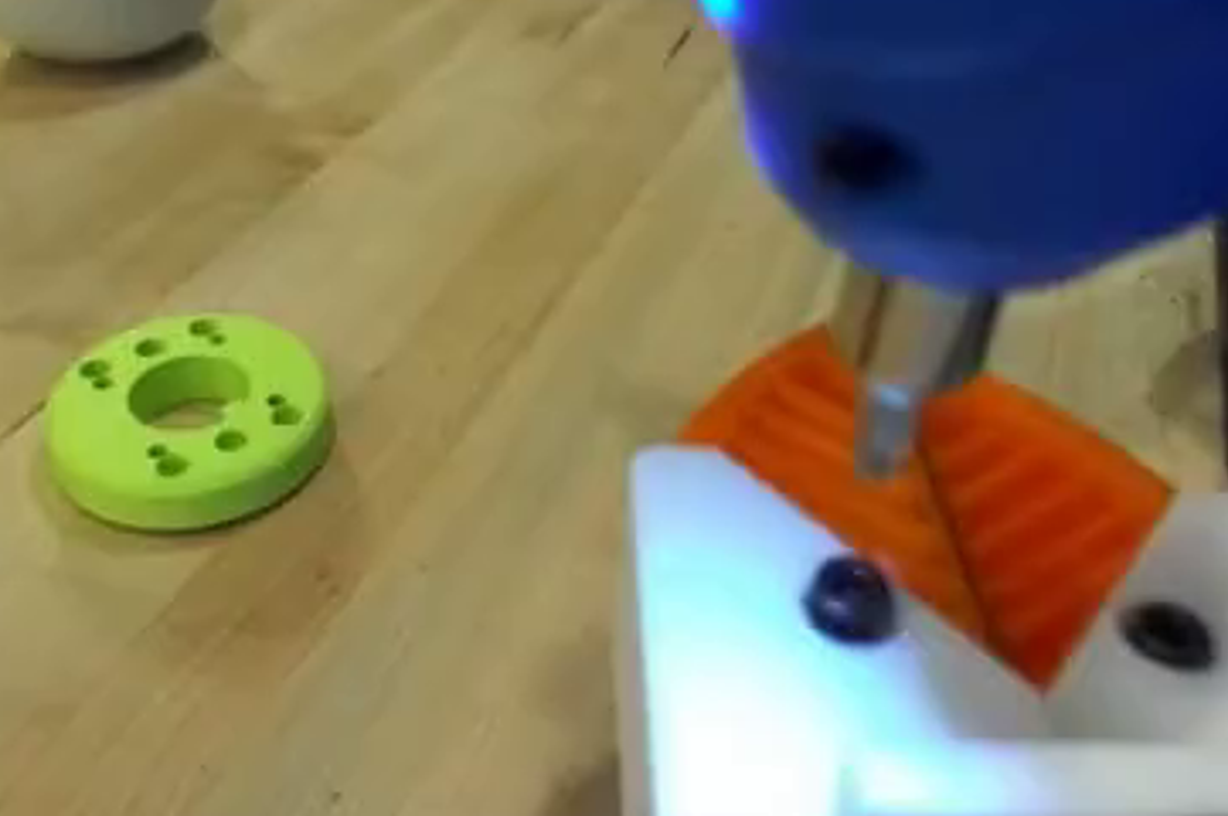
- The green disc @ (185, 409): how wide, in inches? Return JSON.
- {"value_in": 3.3}
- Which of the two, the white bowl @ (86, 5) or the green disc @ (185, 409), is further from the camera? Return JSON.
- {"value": "white bowl"}
